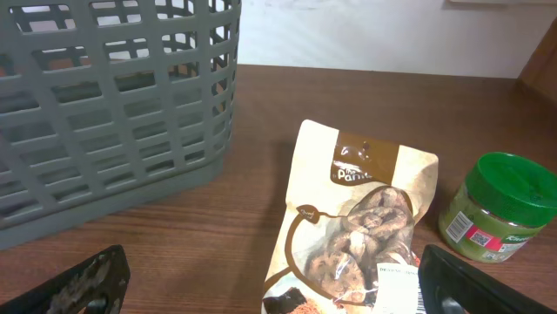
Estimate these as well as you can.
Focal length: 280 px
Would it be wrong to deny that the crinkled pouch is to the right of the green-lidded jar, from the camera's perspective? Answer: no
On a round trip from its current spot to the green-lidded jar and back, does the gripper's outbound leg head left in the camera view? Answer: no
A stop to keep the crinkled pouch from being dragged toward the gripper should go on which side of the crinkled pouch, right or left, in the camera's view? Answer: left
